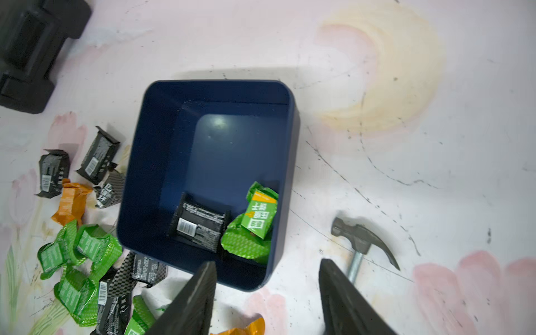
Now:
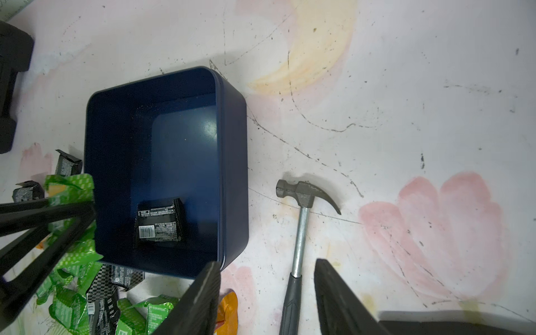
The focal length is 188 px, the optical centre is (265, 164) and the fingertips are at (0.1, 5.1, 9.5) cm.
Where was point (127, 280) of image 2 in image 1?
[151, 275]
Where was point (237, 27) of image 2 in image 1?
[313, 55]
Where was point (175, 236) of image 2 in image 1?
[215, 247]
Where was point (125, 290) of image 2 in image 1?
[147, 286]
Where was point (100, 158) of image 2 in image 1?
[145, 146]
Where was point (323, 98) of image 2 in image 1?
[393, 148]
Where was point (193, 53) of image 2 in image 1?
[261, 67]
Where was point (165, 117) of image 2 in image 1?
[213, 117]
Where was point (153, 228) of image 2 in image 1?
[194, 227]
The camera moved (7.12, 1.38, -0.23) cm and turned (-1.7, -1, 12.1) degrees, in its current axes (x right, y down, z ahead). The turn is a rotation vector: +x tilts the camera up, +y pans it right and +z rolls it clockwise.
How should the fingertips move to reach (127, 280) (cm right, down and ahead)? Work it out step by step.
Same point in image 1: (151, 275)
Lens distortion: small
With the camera's turn undone = (151, 275) rotated by (1.7, 1, -12.1) degrees = (182, 287)
Shift in x = 182 - 127 = 55 px
Pixels from centre = 182 - 265 = -83 px
Depth = (focal length × move right - pixels from centre × move ahead) / shift = (188 × 7.12 - (-83) × (-0.23)) / 55 = (1338.56 - 19.09) / 55 = 1319.47 / 55 = 24.0 cm
Right of the camera ≈ -17.7 cm
Down from the camera ≈ 13.8 cm
Offset = (right, down, depth) - fingertips = (-17.7, 13.8, 24.0) - (0.1, 5.1, 9.5) = (-17.8, 8.7, 14.5) cm
Would the fingertips close on that exact spot? no
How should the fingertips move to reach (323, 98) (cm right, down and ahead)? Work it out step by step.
Same point in image 1: (393, 148)
Lens distortion: small
With the camera's turn undone = (393, 148) rotated by (1.7, 1, -12.1) degrees = (392, 115)
Shift in x = 392 - 323 = 69 px
Pixels from centre = 392 - 265 = 127 px
Depth = (focal length × move right - pixels from centre × move ahead) / shift = (188 × 7.12 - 127 × (-0.23)) / 69 = (1338.56 - (-29.21)) / 69 = 1367.77 / 69 = 19.8 cm
Right of the camera ≈ 6.2 cm
Down from the camera ≈ -6.5 cm
Offset = (right, down, depth) - fingertips = (6.2, -6.5, 19.8) - (0.1, 5.1, 9.5) = (6.1, -11.6, 10.3) cm
Would the fingertips close on that exact spot? no
